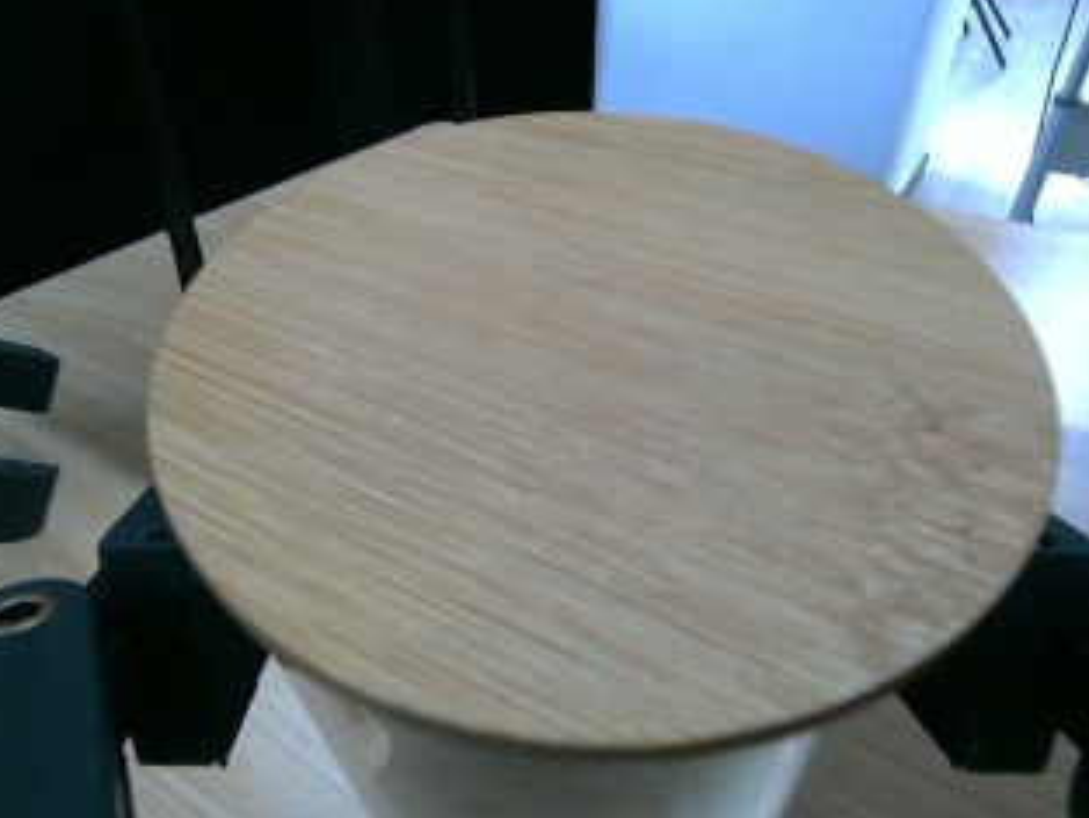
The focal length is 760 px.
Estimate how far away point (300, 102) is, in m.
1.43
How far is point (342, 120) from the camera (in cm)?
150.3
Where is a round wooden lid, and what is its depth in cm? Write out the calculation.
Position in the image: (607, 422)
Edge pixels: (151, 435), (1055, 435)
Size in pixels = 1055 - 151 = 904 px
Real size ≈ 8.5 cm
Depth = focal length × real size / size in pixels = 760 × 8.5 / 904 = 7.1 cm
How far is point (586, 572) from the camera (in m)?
0.06
